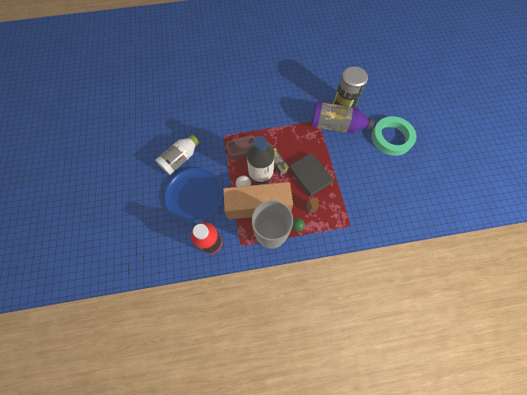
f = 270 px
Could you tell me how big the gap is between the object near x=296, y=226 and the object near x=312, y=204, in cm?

3.0

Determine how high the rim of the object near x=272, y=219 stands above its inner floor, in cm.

11.8

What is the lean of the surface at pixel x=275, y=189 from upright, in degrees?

90

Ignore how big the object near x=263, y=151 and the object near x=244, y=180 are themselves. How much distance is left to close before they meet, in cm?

0.7

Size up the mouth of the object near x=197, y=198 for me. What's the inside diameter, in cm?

14.5

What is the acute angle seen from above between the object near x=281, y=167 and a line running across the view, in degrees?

60

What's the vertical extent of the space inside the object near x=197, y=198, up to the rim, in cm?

0.9

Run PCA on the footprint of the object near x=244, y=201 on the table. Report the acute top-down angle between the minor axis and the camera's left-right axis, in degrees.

85

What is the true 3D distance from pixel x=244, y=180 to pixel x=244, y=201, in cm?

7.2

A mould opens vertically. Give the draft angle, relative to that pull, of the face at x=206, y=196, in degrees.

90

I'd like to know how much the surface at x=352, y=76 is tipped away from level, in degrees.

1

